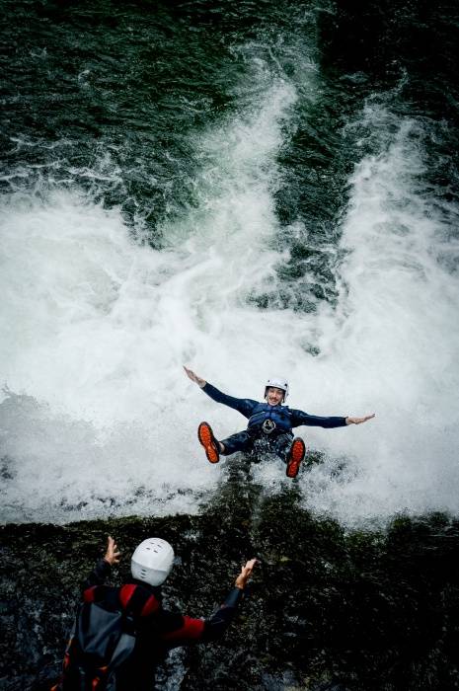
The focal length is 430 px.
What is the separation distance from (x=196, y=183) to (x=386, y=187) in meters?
4.96

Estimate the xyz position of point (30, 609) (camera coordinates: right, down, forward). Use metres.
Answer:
(-1.95, 2.59, 4.25)

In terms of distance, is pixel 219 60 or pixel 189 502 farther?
pixel 219 60

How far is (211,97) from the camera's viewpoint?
12.3 metres

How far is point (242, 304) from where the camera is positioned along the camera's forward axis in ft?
30.7

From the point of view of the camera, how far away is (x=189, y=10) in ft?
45.1

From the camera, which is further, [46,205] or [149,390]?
[46,205]

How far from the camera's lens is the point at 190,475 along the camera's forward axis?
6.01 meters

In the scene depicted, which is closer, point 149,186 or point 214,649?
point 214,649

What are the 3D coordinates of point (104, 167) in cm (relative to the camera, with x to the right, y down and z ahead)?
(-313, -445, 1081)

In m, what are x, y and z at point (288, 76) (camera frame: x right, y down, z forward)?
(1.76, -7.99, 12.87)

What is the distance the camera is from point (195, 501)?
558 cm

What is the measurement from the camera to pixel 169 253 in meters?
9.94

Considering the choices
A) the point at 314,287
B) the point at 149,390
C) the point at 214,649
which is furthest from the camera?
the point at 314,287

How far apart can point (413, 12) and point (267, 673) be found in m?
18.3

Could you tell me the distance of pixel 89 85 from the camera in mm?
11859

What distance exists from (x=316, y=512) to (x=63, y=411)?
4.23 meters

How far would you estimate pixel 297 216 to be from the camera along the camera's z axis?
1069 cm

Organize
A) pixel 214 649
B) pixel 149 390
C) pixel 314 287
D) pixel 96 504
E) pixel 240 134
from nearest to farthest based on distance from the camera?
pixel 214 649
pixel 96 504
pixel 149 390
pixel 314 287
pixel 240 134

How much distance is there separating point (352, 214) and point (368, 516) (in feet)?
25.4

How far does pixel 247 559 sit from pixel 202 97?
1200cm

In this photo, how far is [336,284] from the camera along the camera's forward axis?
986 cm

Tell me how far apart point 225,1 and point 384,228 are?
9939 mm
